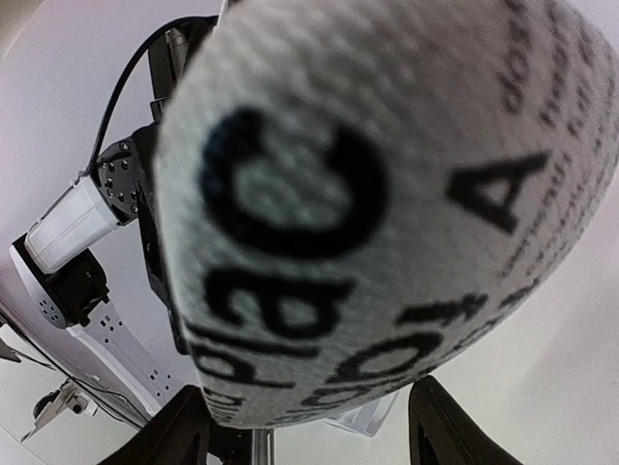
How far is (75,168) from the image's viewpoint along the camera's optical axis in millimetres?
560

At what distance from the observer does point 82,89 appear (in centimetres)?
53.5

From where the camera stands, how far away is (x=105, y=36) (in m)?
0.520

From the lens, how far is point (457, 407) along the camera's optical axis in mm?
72

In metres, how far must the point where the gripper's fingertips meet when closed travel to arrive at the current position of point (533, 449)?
0.188

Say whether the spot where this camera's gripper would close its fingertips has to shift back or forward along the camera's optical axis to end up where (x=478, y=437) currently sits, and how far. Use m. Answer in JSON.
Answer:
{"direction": "back", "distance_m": 0.035}

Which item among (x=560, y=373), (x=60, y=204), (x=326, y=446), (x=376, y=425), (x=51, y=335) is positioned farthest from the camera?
(x=51, y=335)

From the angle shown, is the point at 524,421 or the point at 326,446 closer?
the point at 524,421

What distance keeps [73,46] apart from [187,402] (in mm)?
765

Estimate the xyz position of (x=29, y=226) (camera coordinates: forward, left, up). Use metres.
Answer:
(0.561, 0.600, 0.015)

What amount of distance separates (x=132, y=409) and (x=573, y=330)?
33.15 inches

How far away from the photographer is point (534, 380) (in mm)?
190

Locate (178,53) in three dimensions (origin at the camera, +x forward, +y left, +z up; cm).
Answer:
(17.9, 7.8, 11.3)

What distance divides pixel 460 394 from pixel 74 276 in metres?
0.441

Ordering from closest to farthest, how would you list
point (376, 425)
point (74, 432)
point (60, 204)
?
point (60, 204), point (376, 425), point (74, 432)

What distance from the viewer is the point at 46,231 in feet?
0.917

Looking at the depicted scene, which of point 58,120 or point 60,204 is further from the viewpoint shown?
point 58,120

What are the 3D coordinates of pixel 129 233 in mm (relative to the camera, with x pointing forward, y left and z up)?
(595, 342, -2)

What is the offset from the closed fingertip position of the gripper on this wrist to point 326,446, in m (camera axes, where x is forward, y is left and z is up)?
(0.248, -0.029, -0.202)

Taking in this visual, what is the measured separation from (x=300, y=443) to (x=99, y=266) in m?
0.355

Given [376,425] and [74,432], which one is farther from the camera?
[74,432]

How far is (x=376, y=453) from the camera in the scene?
27.2cm

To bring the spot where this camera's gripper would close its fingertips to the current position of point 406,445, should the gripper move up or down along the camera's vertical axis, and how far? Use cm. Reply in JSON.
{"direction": "down", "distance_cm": 14.1}

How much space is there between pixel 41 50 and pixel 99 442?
1.018 metres

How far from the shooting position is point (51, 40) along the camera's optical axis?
49.4 centimetres

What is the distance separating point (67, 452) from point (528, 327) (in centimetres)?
112.0

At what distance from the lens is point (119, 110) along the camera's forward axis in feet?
1.817
